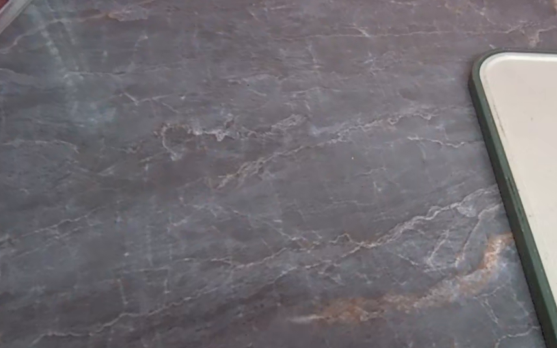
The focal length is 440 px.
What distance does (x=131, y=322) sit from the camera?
205mm

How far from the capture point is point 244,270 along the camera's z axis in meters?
0.214

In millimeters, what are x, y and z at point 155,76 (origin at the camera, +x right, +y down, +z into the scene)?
(-74, -60, 306)

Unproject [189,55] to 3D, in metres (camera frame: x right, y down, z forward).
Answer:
(-0.057, -0.077, 0.320)

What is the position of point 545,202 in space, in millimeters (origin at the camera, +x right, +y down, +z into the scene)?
(141, 15, 208)

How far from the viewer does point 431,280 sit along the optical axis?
19.9cm

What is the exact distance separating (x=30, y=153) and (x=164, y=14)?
13.8 cm

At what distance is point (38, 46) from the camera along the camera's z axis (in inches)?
13.11

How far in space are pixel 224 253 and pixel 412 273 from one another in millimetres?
89

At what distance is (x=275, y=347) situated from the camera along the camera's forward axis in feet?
0.623

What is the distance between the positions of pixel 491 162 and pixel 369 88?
0.310 feet

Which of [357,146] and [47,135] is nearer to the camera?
[357,146]

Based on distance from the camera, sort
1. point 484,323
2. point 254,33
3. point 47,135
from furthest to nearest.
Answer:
point 254,33, point 47,135, point 484,323

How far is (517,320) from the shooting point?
0.596ft

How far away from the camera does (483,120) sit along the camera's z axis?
255mm

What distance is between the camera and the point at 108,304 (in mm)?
211

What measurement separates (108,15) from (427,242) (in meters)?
0.279

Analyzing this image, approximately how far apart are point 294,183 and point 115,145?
10.1cm

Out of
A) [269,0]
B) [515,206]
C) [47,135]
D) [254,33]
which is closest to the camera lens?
[515,206]

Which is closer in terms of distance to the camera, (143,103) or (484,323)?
(484,323)

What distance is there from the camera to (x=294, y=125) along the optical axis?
27.0cm

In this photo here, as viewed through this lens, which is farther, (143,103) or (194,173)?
(143,103)

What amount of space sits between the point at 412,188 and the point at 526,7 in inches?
9.14
